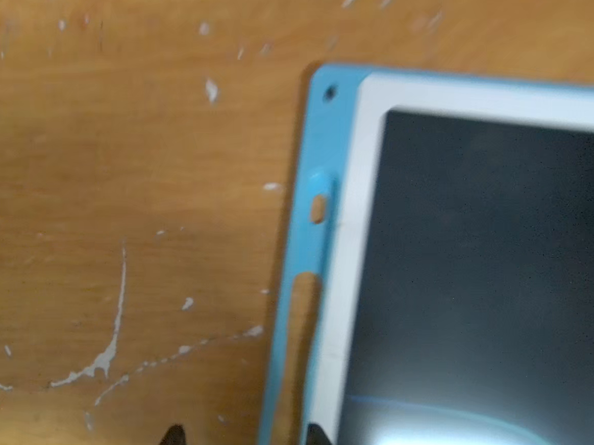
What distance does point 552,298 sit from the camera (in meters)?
0.113

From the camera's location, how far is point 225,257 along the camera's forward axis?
0.113 metres

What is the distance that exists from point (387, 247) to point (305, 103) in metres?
0.051

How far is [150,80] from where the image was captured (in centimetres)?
11.6

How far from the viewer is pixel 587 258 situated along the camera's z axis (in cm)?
11.4

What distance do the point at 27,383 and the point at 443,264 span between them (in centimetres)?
14.8

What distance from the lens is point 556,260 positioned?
114 millimetres

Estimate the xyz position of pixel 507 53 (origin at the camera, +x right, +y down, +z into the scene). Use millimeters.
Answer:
(61, -47, 119)

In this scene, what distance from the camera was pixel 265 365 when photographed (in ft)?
0.364

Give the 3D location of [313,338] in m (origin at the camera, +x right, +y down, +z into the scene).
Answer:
(0.005, 0.035, 0.112)

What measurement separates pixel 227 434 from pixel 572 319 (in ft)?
0.358

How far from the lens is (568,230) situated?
114mm

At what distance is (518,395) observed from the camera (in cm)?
11.1

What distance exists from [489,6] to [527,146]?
42 millimetres

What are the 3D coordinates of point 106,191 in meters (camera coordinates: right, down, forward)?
(-0.068, -0.010, 0.113)

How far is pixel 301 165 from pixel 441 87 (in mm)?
47

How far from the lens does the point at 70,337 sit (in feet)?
0.358

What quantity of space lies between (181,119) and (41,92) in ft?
0.179
